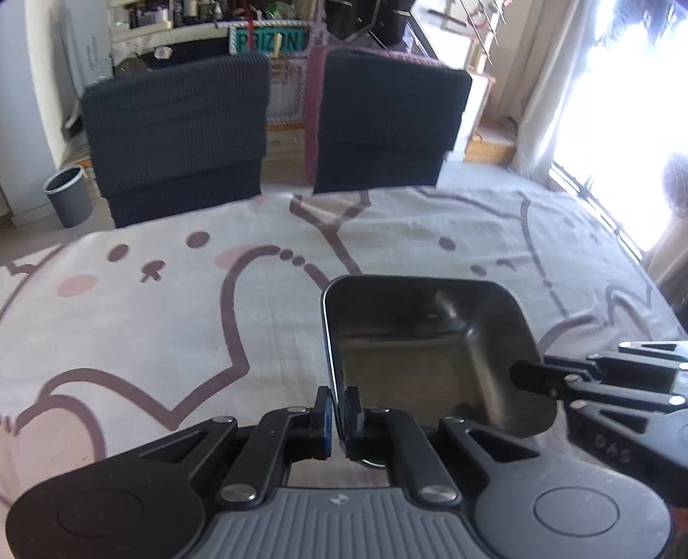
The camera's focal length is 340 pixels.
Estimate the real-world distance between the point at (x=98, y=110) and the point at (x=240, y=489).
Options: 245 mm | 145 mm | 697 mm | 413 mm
697 mm
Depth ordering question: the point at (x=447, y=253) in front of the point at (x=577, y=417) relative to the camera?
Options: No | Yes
No
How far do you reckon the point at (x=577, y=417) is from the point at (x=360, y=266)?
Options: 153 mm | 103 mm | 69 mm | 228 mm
228 mm
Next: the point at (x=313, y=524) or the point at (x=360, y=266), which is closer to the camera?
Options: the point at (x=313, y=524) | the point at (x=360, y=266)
the point at (x=313, y=524)
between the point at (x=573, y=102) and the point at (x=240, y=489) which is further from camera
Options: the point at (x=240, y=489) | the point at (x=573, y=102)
the point at (x=573, y=102)
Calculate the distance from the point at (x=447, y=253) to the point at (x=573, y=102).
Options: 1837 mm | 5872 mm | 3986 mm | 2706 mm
2706 mm
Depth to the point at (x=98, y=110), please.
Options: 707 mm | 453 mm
453 mm
